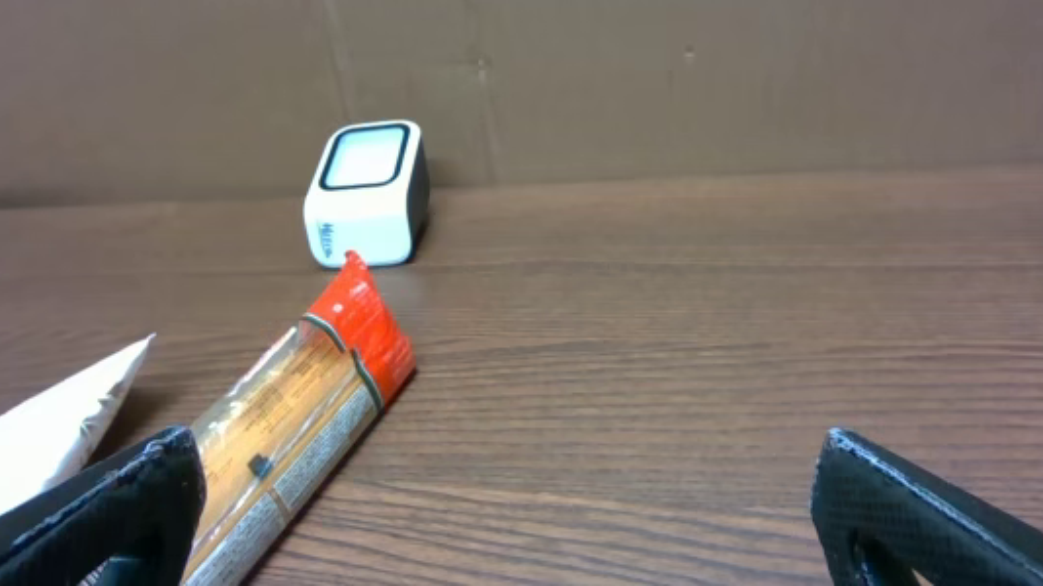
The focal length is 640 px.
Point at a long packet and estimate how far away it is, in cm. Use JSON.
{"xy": [278, 430], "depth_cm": 29.7}
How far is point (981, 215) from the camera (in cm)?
48.0
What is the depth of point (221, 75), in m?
0.683
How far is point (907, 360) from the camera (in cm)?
35.3
